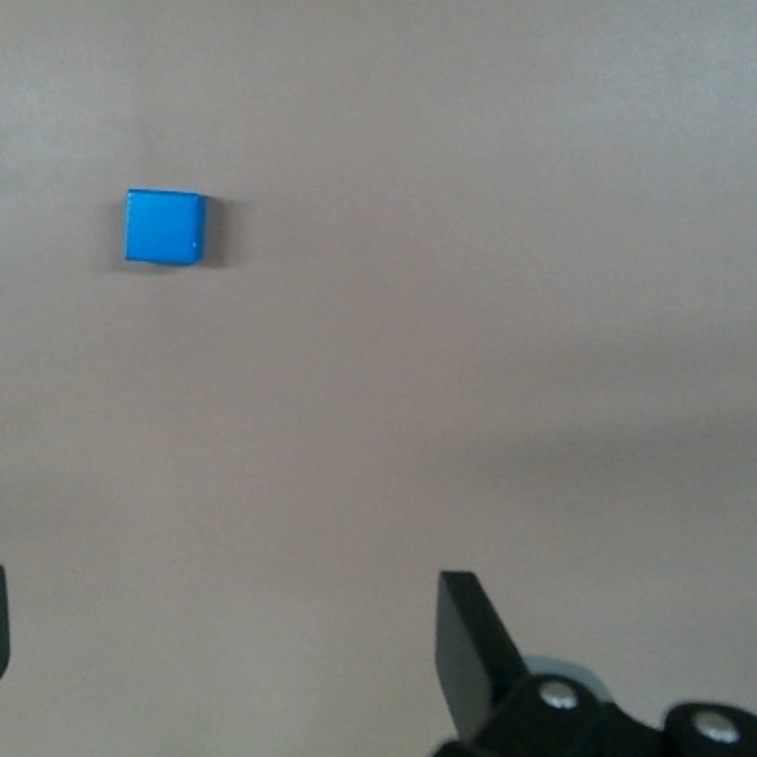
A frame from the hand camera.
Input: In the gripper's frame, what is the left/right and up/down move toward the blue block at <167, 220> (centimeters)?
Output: left: 6.3 centimeters, then up: 9.0 centimeters
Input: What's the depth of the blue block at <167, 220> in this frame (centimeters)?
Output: ~50.3 centimeters
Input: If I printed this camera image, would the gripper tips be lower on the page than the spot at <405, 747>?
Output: no
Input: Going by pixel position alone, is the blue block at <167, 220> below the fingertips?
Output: no
